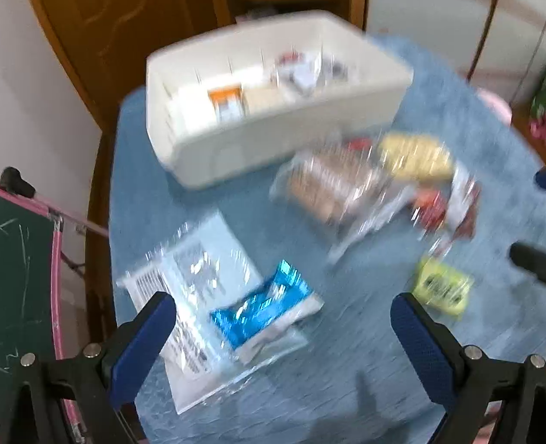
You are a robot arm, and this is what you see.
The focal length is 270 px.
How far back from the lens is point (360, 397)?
I'd say 183 millimeters.

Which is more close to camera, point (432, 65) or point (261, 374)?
Closer: point (261, 374)

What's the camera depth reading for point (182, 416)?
The camera is 202 millimeters from point (182, 416).

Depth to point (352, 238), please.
It's roughly 248 millimeters from the lens.

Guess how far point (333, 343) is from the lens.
The camera is 210 millimeters from point (333, 343).

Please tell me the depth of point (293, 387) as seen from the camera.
I'd say 198 millimeters.

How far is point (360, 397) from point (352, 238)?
~148 millimeters

